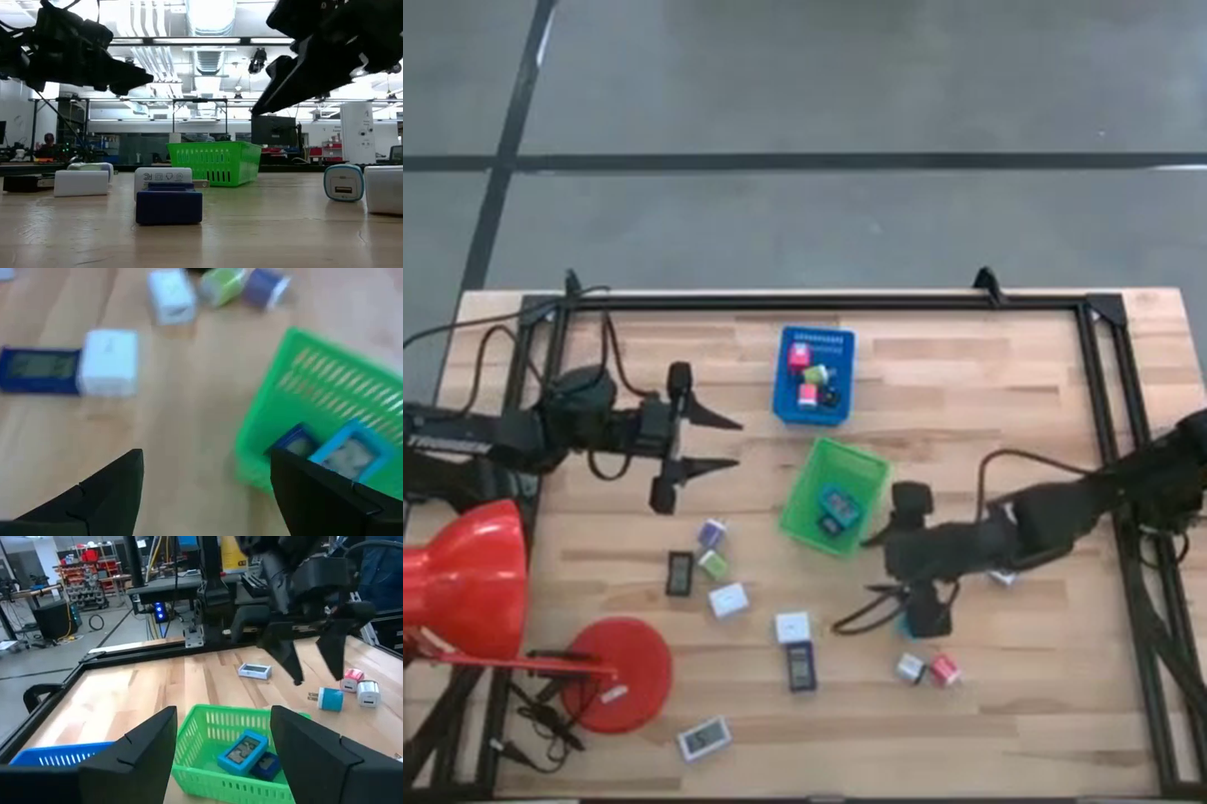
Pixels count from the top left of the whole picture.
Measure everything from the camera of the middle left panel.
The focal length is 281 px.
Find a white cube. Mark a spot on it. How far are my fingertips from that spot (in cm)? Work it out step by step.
Where the fingertips would meet: at (213, 462), depth ~ 10.9 cm
White cube: at (110, 361), depth ~ 20.3 cm
Ahead = object depth - fingertip depth = 20.3 - 10.9 = 9.4 cm
Right of the fingertips ~ -6.6 cm
Down from the fingertips ~ -5.7 cm
Straight-line distance = sqrt(ahead**2 + right**2 + down**2) = sqrt(9.4**2 + (-6.6)**2 + (-5.7)**2) = 12.8 cm
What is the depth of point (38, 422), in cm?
20.3
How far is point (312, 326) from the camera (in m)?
0.286
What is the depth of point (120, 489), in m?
0.079
